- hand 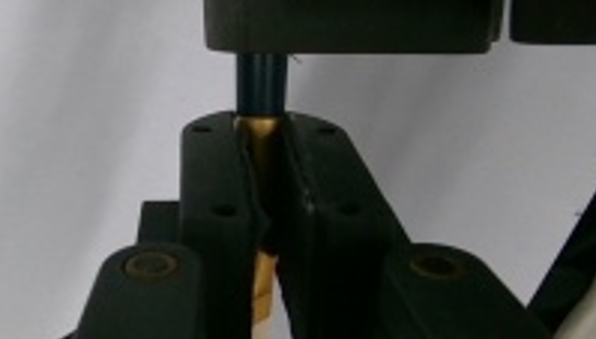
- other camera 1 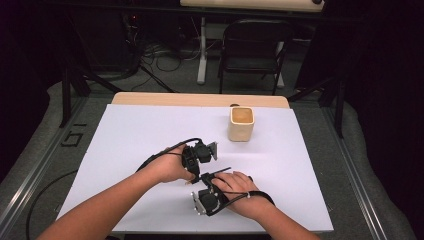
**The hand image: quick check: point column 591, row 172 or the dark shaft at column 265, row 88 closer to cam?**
dark shaft at column 265, row 88

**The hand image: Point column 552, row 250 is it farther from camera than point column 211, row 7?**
yep

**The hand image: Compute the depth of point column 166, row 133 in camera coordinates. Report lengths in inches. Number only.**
6.8

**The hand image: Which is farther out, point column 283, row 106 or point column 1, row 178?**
point column 1, row 178

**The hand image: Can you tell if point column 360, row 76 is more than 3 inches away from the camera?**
yep

